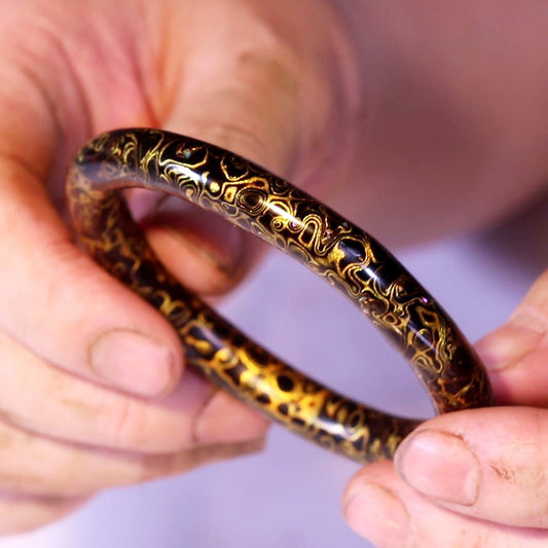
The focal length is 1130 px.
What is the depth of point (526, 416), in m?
0.170
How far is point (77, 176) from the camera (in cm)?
18.7
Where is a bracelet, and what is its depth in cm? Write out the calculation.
Pixel: (291, 236)
Endpoints: (78, 153), (476, 406)
Size in pixels = √((476 - 78)² + (406 - 153)²) = 472 px
True size ≈ 7.2 cm
Depth = focal length · true size / size in pixels = 1130 · 7.2 / 472 = 17.2 cm
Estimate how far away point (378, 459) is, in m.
0.198
